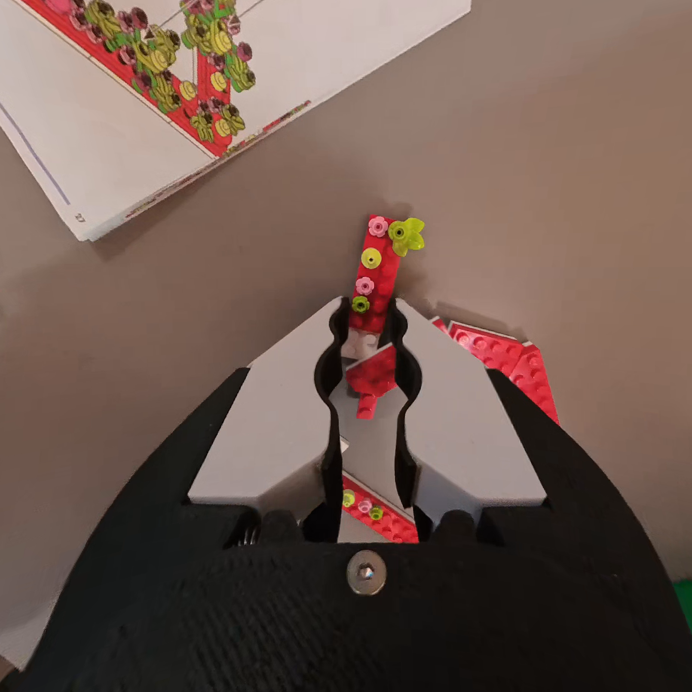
1. Where along the depth axis is the red strip located at (377, 273), counting from the camera, in cm?
14.1 centimeters
2. Would you say the spot at pixel (124, 418) sits under 40 centimeters away from the camera? Return a boolean.
True
3. Range to the open instruction booklet located at (181, 54), in cm?
12.2 centimeters
4. Does the camera see the spot at pixel (107, 571) at a greater distance than the red wedge plate located at (370, 375)? Return a boolean.
False
5. Looking at this photo, what's the depth of the counter located at (583, 188), in cm?
12.9 centimeters
